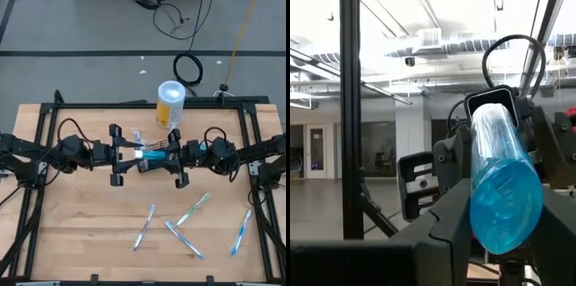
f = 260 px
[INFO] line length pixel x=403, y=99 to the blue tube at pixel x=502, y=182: 17.0 ft
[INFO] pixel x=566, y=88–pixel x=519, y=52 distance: 4.4 ft
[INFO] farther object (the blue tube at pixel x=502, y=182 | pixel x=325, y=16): pixel x=325, y=16
